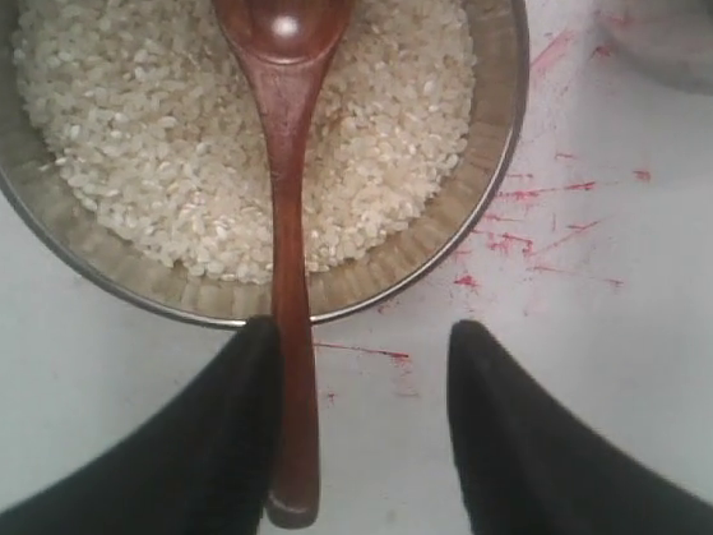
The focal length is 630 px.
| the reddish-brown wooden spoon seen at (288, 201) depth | 0.17 m |
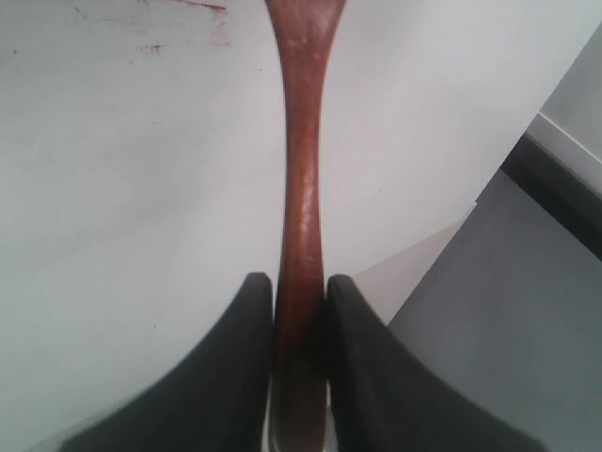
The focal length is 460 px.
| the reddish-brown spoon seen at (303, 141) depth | 0.10 m |
